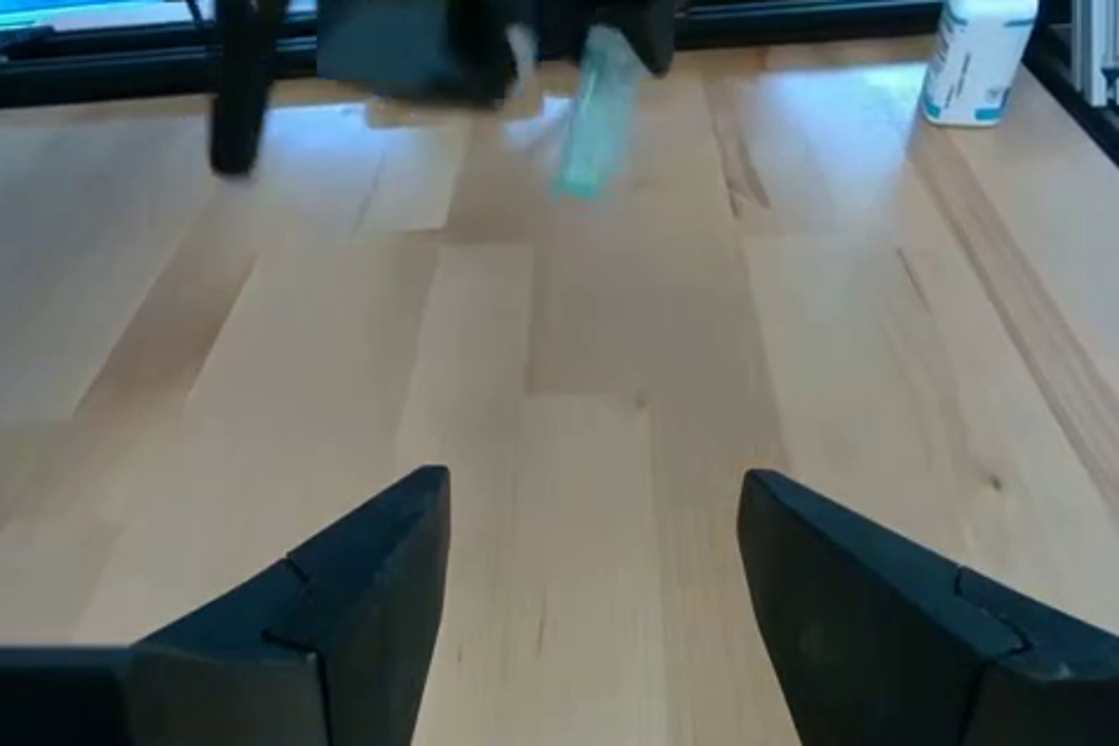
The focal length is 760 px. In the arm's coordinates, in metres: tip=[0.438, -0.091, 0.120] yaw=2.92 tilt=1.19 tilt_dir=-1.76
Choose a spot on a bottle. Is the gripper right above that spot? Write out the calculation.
Bottle: pixel (988, 15)
Spot straight below the gripper: below the picture
Offset right in the picture ≈ 0.206 m
Offset up in the picture ≈ 0.317 m
Picture right, in the arm's axes = (cos(yaw), sin(yaw)) = (cos(2.92), sin(2.92)) = (-0.976, 0.220)
Picture up, in the arm's axes = (-sin(yaw), cos(yaw)) = (-0.220, -0.976)
Move = offset right * picture right + offset up * picture up = 0.206 * (-0.976, 0.220) + 0.317 * (-0.220, -0.976) = (-0.271, -0.264) m
New position = tip + move = (0.438, -0.091) + (-0.271, -0.264) = (0.167, -0.355) m
Length of the move = sqrt((-0.271)^2 + (-0.264)^2) = 0.378 m
Lined up (within 0.02 m)? 0.378 >= 0.02, so no
